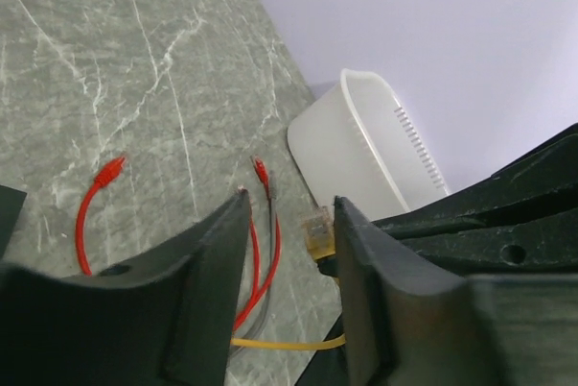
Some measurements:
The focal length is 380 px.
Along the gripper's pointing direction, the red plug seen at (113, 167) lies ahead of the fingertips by 136 mm.
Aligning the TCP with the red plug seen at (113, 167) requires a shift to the left.
